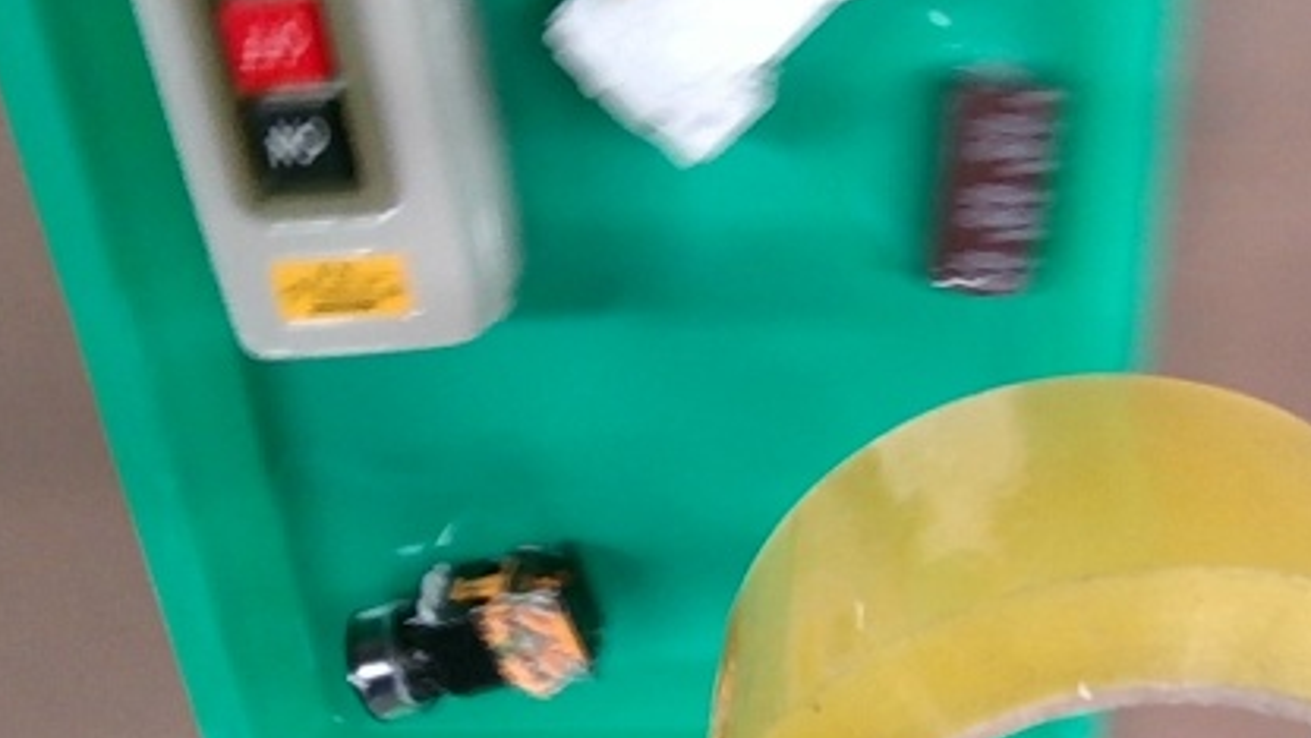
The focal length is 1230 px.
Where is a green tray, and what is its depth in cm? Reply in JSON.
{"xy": [732, 320], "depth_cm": 32.9}
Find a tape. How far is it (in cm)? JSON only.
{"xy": [1054, 547], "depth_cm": 12.3}
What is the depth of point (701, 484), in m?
0.352
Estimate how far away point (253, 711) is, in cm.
35.8
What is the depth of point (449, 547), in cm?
36.1
